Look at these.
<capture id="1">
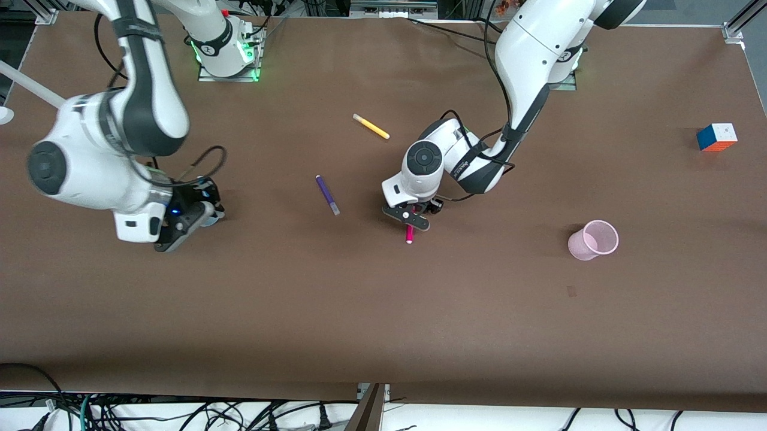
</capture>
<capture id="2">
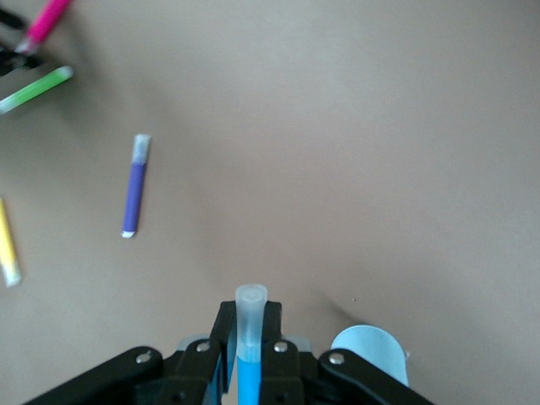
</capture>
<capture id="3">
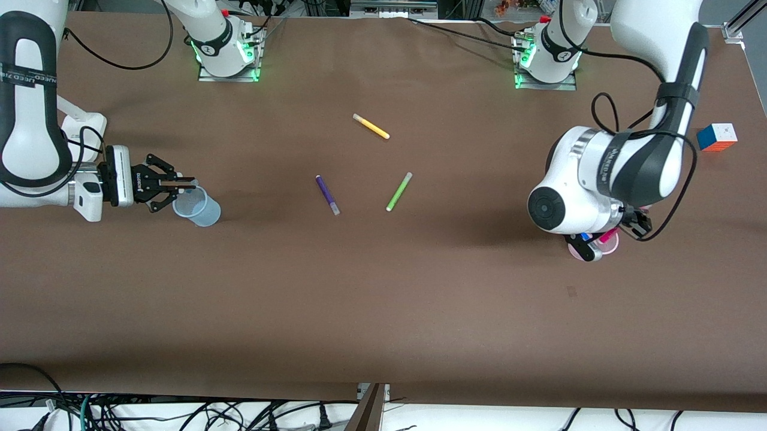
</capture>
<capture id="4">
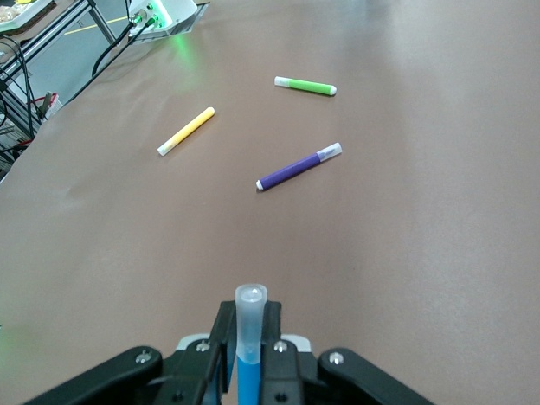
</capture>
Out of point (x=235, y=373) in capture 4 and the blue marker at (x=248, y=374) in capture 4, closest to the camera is the blue marker at (x=248, y=374) in capture 4.
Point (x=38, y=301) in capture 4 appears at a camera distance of 473 mm.
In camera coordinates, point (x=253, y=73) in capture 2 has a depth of 376 mm.
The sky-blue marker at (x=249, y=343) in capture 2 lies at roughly 155 mm from the camera.
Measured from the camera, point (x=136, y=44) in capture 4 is 1010 mm away.
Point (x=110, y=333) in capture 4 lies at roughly 407 mm from the camera.
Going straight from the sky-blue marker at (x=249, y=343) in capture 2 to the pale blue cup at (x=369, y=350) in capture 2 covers 221 mm.
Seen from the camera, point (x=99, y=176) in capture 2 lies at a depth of 451 mm.
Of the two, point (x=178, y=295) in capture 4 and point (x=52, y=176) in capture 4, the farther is point (x=52, y=176) in capture 4.
